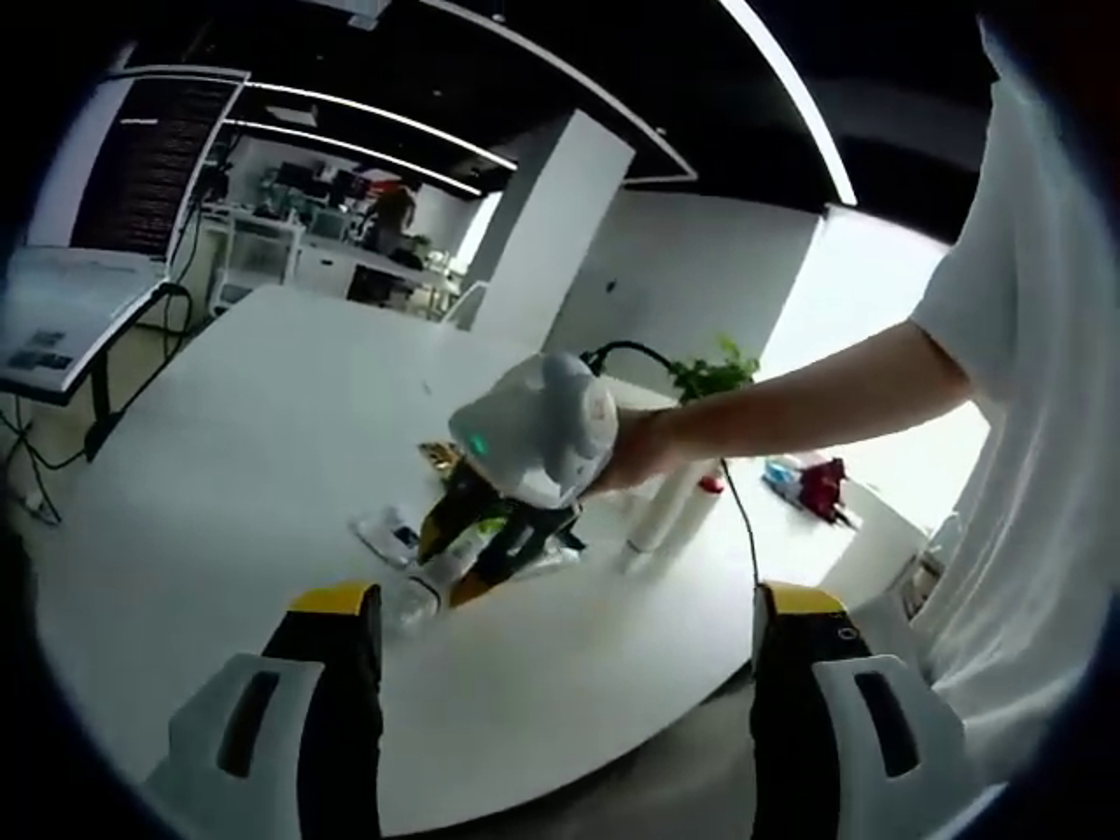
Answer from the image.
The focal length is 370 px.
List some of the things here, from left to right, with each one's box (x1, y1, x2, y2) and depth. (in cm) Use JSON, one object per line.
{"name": "white desk", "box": [292, 234, 455, 298], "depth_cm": 178.9}
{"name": "computer monitor", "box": [329, 172, 354, 205], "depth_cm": 348.2}
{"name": "white bottle", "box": [626, 462, 712, 555], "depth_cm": 37.4}
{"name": "white bottle", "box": [662, 469, 724, 553], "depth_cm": 38.0}
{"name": "green potted plant", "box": [670, 334, 760, 402], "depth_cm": 114.4}

